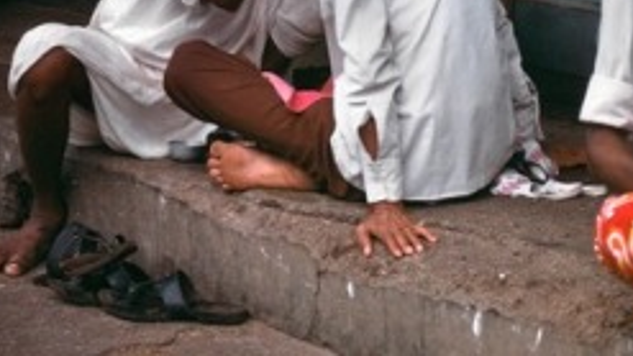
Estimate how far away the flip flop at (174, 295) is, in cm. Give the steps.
Opposite edges: (98, 306), (248, 311)
Real size ≈ 35.9 cm
Apparent size = √((248 − 98)² + (311 − 306)²) = 150 px
Focal length ≈ 2870 px
Distance from the camera = focal length × real size / apparent size = 2870 × 35.9 / 150 = 686.9 cm
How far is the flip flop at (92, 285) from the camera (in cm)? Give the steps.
Opposite edges: (54, 291), (150, 277)
Real size ≈ 24.0 cm
Apparent size = √((150 − 54)² + (291 − 277)²) = 97 px
Distance from the camera = focal length × real size / apparent size = 2870 × 24.0 / 97 = 710.1 cm
